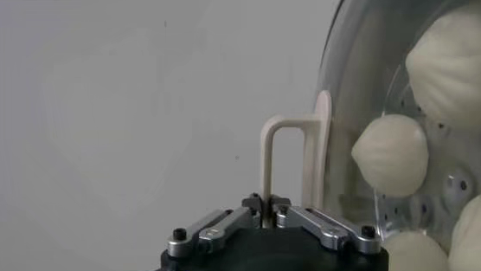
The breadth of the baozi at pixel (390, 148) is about 3 in.
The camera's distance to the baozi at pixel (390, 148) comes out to 10 in.
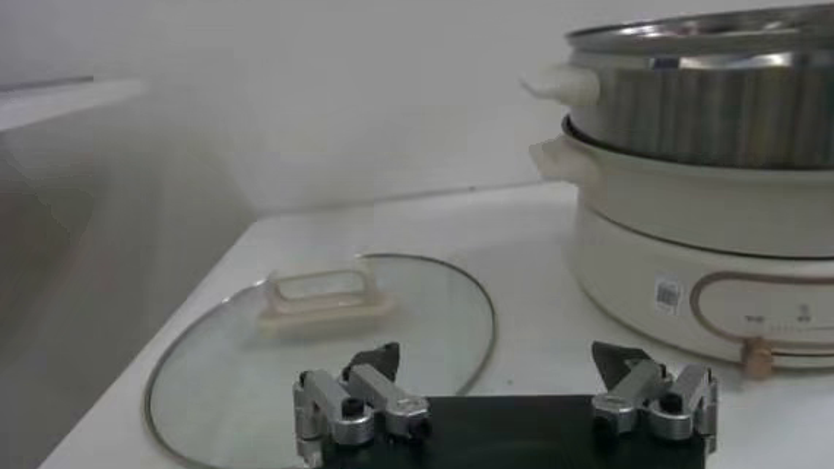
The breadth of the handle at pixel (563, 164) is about 1 in.
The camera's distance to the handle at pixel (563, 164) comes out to 14 in.
